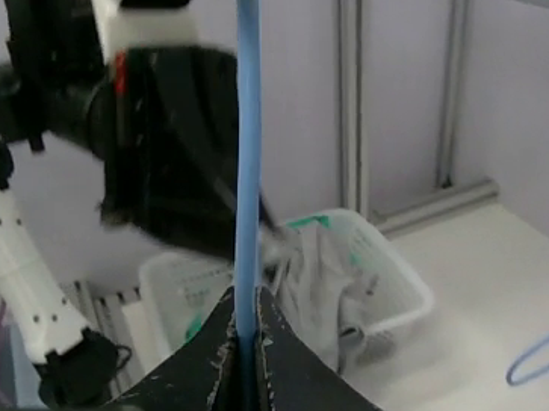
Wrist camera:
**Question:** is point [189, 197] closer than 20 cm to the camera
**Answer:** Nope.

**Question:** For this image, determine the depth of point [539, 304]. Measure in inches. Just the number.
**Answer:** 34.8

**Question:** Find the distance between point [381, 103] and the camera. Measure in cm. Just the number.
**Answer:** 107.3

